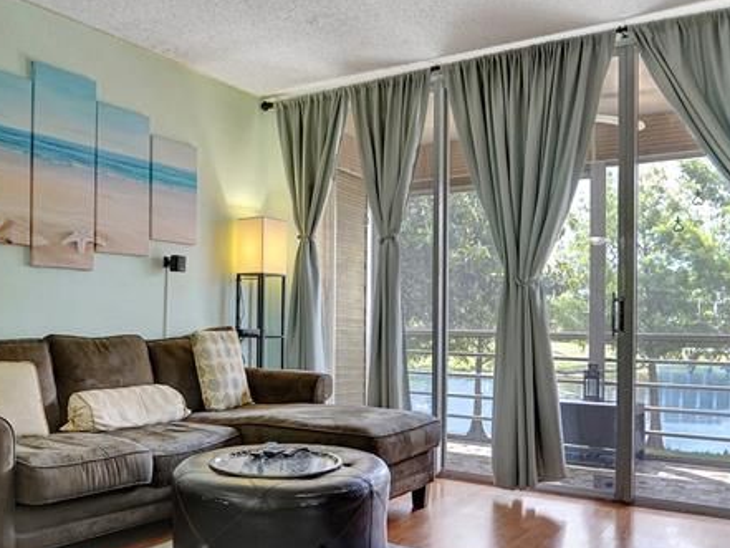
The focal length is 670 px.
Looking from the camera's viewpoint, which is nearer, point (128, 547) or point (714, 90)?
point (128, 547)

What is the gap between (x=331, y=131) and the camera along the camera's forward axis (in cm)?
491

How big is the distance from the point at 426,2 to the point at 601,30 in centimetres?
109

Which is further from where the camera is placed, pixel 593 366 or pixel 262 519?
pixel 593 366

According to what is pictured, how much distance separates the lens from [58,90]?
370 centimetres

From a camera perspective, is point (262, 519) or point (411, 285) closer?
point (262, 519)

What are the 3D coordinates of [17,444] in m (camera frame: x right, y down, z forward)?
(-1.44, 0.71, 2.68)

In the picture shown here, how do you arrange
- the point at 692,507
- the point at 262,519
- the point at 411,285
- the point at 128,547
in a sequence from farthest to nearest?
the point at 411,285
the point at 692,507
the point at 128,547
the point at 262,519

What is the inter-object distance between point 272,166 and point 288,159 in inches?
8.5

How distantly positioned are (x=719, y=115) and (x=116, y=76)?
3416 mm

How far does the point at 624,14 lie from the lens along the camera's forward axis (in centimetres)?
377

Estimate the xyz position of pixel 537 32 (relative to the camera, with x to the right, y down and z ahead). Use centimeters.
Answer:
(100, -139, 401)

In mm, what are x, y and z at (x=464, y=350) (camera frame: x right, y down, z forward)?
(653, 511, 4404)

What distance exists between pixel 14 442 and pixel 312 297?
263cm

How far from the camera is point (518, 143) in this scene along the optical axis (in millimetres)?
4150

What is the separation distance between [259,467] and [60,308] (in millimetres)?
1879

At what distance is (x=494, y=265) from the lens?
14.1 ft

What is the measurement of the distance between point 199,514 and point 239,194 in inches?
120

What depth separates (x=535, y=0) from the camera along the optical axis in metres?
3.60

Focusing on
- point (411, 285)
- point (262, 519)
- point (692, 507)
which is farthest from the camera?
point (411, 285)

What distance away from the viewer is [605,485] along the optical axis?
3.90 metres

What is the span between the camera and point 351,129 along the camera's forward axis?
195 inches

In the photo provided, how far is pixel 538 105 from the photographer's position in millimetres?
4089
